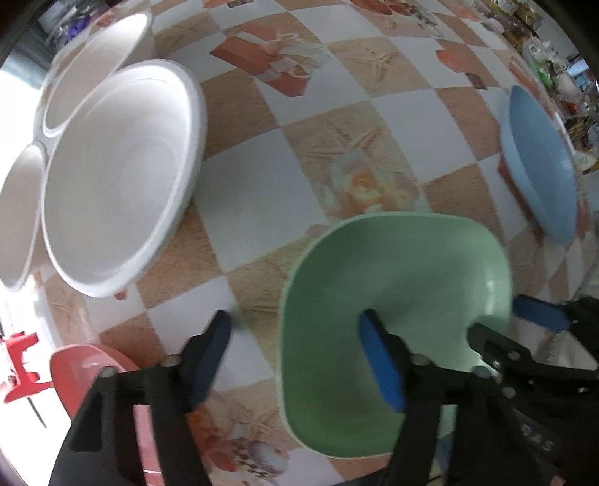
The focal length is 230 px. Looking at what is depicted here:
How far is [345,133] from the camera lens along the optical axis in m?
0.142

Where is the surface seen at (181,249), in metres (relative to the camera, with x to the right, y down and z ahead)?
(-0.075, 0.003, 0.137)

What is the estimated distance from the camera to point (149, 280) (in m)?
0.136

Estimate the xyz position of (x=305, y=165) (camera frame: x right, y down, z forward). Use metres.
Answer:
(0.004, -0.048, 0.141)

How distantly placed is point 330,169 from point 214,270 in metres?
0.094

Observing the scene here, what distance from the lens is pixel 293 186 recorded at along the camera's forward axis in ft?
0.460

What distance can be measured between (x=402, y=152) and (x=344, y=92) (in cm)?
6.1

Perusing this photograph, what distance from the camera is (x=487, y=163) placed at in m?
0.140

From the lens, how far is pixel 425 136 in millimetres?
143

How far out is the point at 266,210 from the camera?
0.456ft

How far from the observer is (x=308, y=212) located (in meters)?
0.138

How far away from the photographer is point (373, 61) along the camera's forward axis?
0.489 ft

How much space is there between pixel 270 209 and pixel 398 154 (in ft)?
0.304

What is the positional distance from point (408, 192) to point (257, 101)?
121mm

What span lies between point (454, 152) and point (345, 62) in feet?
0.365

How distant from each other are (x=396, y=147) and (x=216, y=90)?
0.140 m

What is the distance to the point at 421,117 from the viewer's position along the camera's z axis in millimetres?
145

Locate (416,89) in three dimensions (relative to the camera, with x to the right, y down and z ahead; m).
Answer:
(0.098, -0.130, 0.147)
